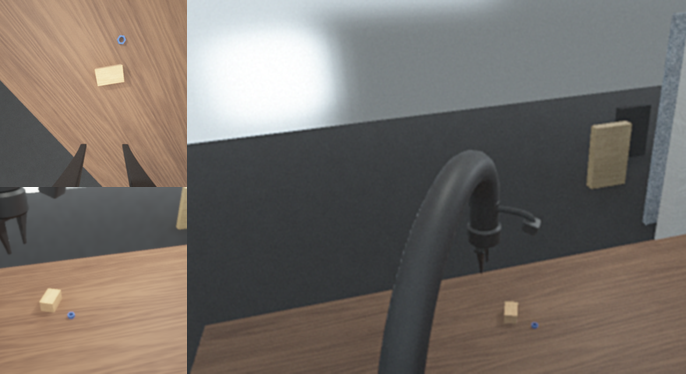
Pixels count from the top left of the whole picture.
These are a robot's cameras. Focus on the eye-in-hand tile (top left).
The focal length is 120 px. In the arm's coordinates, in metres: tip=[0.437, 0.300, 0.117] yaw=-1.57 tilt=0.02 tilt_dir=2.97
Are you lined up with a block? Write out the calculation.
Block: at (109, 75)
Going straight down, the gripper lands at: (104, 105)
Error right in the image ≈ 0.008 m
Error up in the image ≈ 0.066 m
Image right, in the arm's axes = (cos(yaw), sin(yaw)) = (cos(-1.57), sin(-1.57)) = (0.001, -1.000)
Image up, in the arm's axes = (-sin(yaw), cos(yaw)) = (1.000, 0.001)
Move = error right × image right + error up × image up = 0.008 × (0.001, -1.000) + 0.066 × (1.000, 0.001) = (0.066, -0.008) m
Target = tip + move = (0.437, 0.300) + (0.066, -0.008) = (0.503, 0.292) m
Distance to move = √(0.066² + (-0.008)²) = 0.066 m
Lined up (within 0.02 m)? 0.066 ≥ 0.02, so no
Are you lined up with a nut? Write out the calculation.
Nut: at (124, 39)
Going straight down, the gripper lands at: (104, 105)
Error right in the image ≈ 0.032 m
Error up in the image ≈ 0.122 m
Image right, in the arm's axes = (cos(yaw), sin(yaw)) = (cos(-1.57), sin(-1.57)) = (0.001, -1.000)
Image up, in the arm's axes = (-sin(yaw), cos(yaw)) = (1.000, 0.001)
Move = error right × image right + error up × image up = 0.032 × (0.001, -1.000) + 0.122 × (1.000, 0.001) = (0.122, -0.032) m
Target = tip + move = (0.437, 0.300) + (0.122, -0.032) = (0.559, 0.268) m
Distance to move = √(0.122² + (-0.032)²) = 0.126 m
Lined up (within 0.02 m)? 0.126 ≥ 0.02, so no
